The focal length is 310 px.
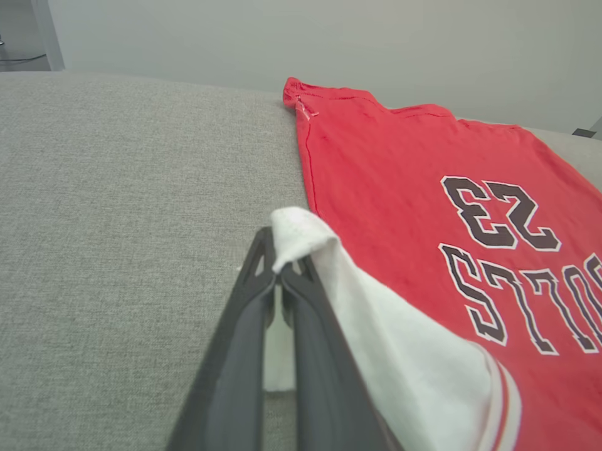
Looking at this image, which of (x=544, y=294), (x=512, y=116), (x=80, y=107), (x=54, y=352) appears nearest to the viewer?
(x=54, y=352)

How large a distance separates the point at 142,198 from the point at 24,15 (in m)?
1.897

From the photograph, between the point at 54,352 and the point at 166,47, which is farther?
the point at 166,47

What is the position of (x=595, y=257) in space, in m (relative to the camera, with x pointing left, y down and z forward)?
(-0.248, 0.027, 0.276)

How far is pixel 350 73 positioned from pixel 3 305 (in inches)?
24.52

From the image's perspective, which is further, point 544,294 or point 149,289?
point 544,294

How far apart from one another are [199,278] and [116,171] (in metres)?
0.111

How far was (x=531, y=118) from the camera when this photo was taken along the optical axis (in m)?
0.731

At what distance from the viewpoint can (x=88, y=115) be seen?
251 mm

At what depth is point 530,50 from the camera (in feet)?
1.988

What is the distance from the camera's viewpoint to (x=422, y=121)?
0.396m

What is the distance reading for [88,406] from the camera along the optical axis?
124 mm

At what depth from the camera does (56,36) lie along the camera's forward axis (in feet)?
1.562

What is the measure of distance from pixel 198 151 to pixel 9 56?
54.56 inches

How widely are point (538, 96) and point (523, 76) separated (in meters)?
0.075

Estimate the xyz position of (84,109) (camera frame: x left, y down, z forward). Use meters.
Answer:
(0.200, -0.108, 0.256)

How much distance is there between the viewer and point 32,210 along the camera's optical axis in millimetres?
173

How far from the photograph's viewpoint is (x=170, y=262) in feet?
0.573

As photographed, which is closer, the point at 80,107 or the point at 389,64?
the point at 80,107

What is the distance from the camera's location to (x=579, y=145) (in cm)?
48.7

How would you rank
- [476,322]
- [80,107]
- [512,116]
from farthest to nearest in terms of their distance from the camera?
1. [512,116]
2. [80,107]
3. [476,322]

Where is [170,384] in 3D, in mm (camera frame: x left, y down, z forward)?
(61, 75, 138)

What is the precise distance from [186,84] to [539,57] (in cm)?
68.3
